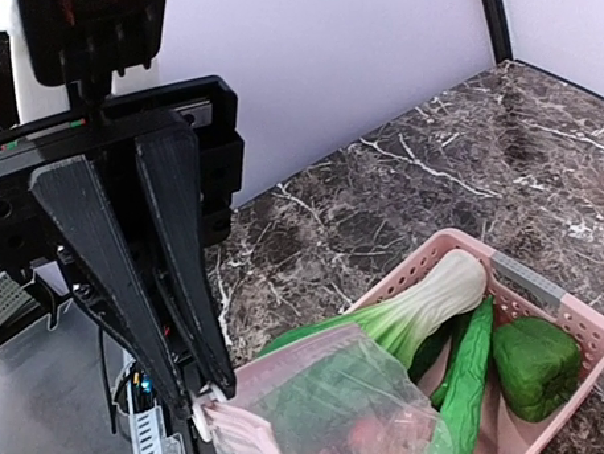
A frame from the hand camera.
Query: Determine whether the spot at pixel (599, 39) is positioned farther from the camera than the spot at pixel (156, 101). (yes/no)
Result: yes
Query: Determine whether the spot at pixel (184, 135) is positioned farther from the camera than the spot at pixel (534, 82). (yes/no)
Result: no
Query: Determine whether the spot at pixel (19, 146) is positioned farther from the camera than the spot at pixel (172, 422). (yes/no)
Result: no
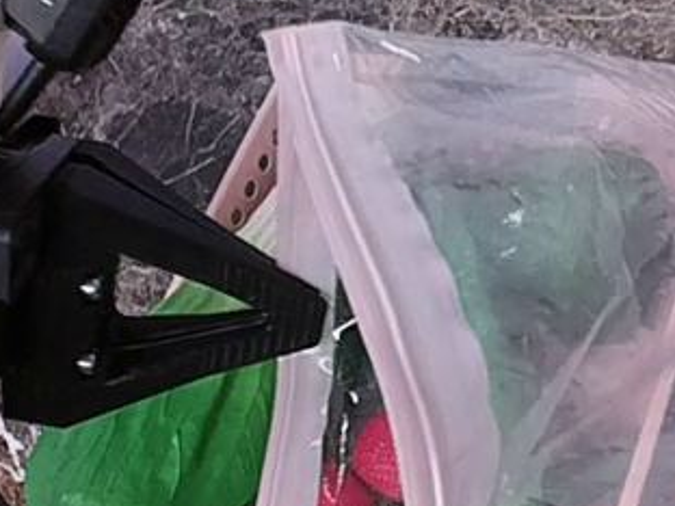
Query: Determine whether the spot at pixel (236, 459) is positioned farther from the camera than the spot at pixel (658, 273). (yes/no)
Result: no
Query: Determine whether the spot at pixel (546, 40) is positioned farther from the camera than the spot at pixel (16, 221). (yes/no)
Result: yes
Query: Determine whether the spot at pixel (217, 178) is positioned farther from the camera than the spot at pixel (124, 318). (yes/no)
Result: yes
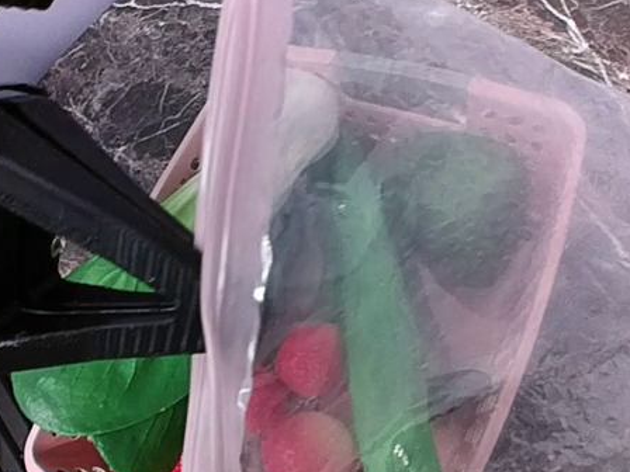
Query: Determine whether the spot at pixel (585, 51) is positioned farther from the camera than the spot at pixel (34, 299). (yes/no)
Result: yes
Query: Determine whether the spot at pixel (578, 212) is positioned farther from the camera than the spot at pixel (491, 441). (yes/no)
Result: yes
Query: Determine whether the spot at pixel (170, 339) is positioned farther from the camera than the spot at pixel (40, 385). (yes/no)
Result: no
